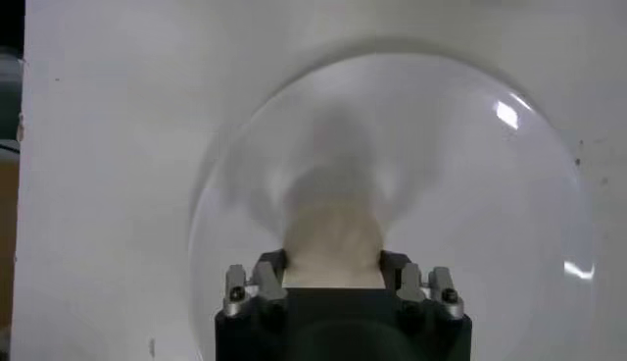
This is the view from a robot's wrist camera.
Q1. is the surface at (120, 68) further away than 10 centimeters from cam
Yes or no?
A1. yes

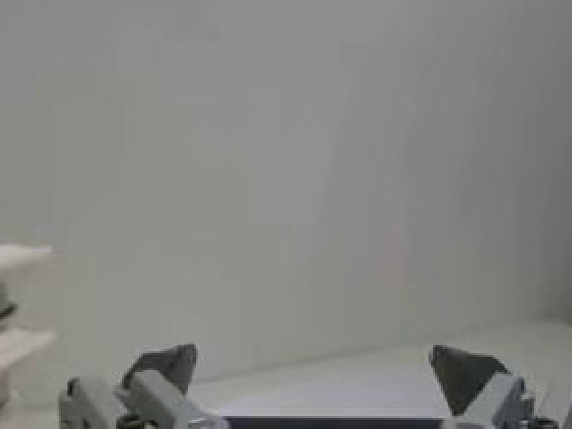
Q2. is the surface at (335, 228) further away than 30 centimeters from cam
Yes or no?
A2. yes

